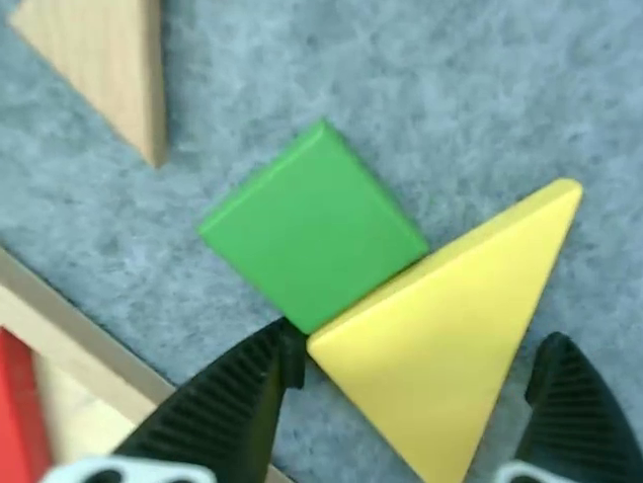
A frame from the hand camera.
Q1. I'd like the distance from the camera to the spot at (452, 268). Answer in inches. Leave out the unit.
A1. 3.7

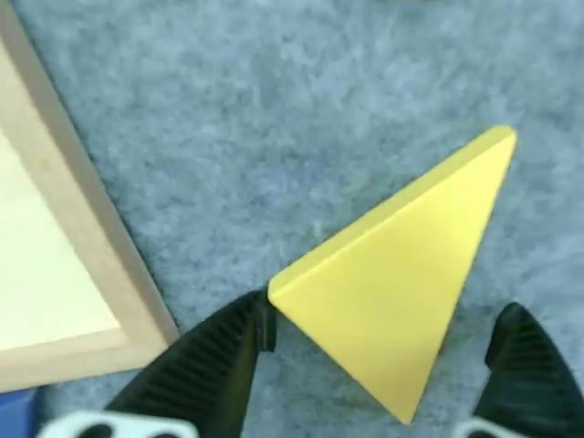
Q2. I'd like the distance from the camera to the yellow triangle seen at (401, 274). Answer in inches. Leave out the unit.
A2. 3.9

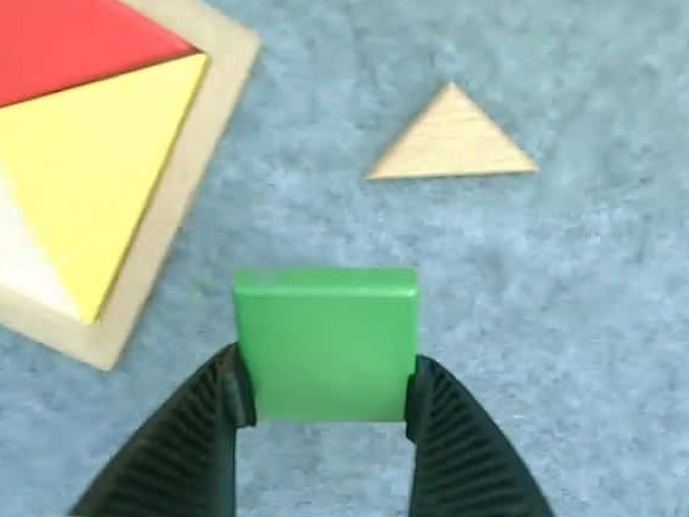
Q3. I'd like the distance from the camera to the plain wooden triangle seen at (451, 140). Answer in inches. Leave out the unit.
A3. 5.7

